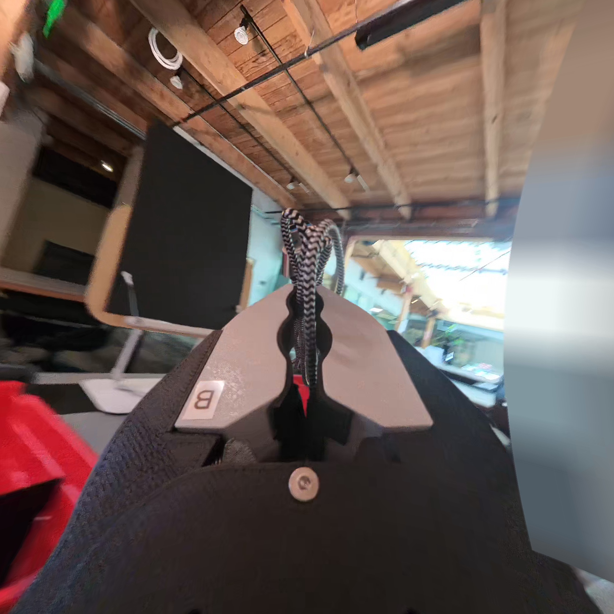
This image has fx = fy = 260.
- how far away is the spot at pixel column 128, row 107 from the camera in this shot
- 414 cm
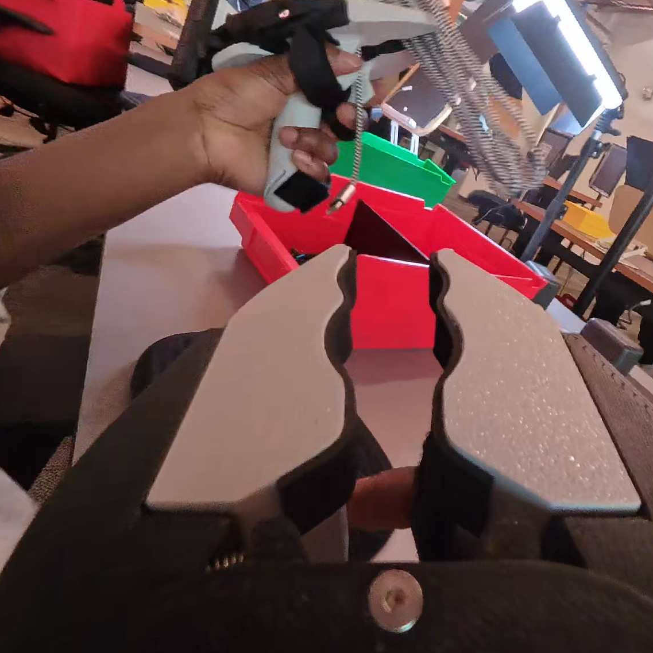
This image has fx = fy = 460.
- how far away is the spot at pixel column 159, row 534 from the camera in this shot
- 7 cm
